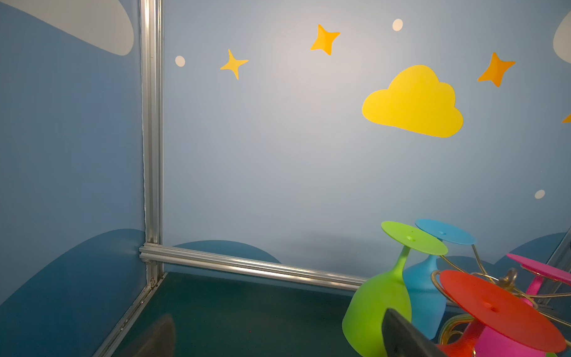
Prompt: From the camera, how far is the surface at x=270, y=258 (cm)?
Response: 60.8 cm

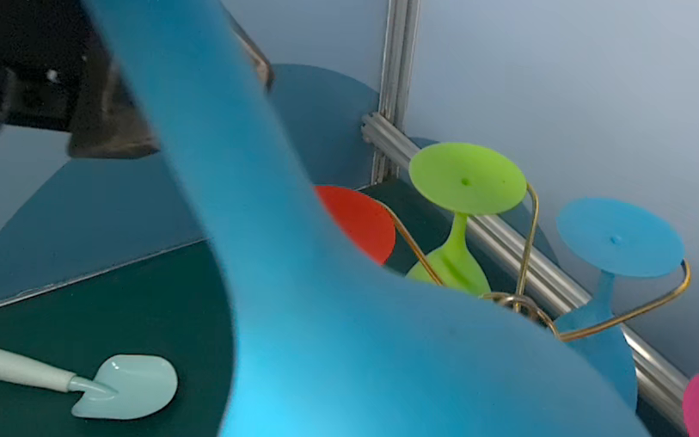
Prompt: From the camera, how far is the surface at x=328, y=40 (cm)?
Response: 84.5 cm

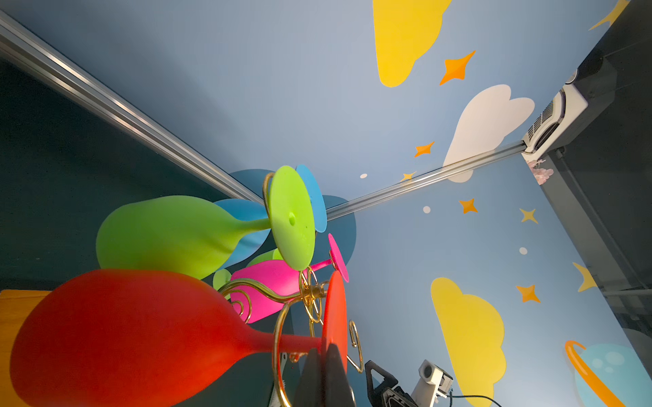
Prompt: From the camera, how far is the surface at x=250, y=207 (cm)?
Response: 27.1 cm

